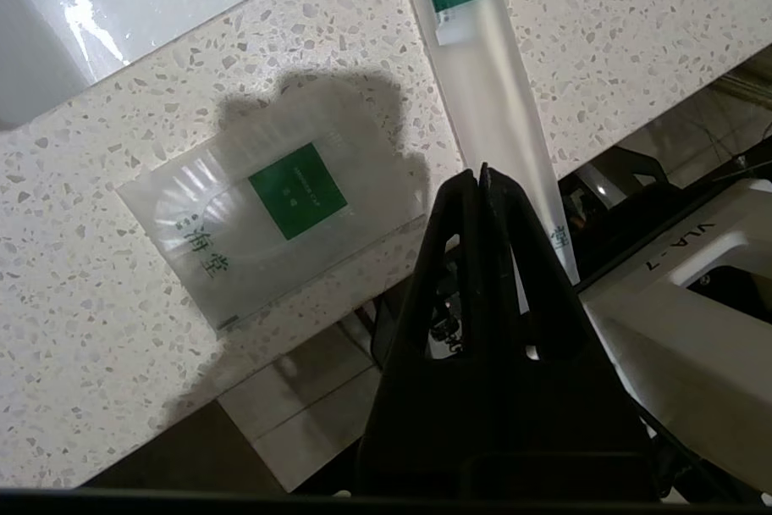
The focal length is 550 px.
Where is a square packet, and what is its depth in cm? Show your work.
Pixel: (281, 218)
Opposite edges: (167, 261), (383, 134)
Span in the image = sqrt((383 - 167)**2 + (261 - 134)**2) = 251 px
Real span ~ 9.9 cm
Distance = focal length * real span / span in the image = 550 * 9.9 / 251 = 21.7 cm
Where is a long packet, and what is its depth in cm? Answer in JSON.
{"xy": [475, 65], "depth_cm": 22.5}
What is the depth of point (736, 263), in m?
0.392
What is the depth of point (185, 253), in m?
0.212
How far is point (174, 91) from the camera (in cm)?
21.0
